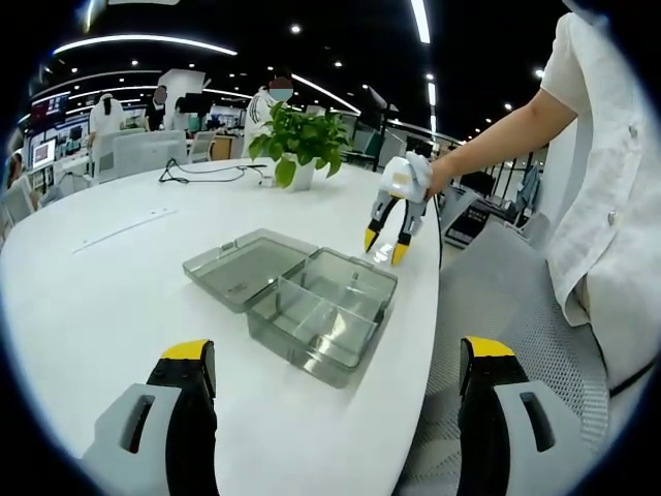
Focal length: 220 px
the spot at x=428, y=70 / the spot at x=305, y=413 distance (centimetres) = 448.3
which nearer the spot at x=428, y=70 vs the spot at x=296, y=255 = spot at x=296, y=255
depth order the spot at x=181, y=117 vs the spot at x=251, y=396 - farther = spot at x=181, y=117
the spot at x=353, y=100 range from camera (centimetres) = 461.6
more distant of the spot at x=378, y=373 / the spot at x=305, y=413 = spot at x=378, y=373
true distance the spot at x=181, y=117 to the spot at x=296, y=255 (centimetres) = 396.9
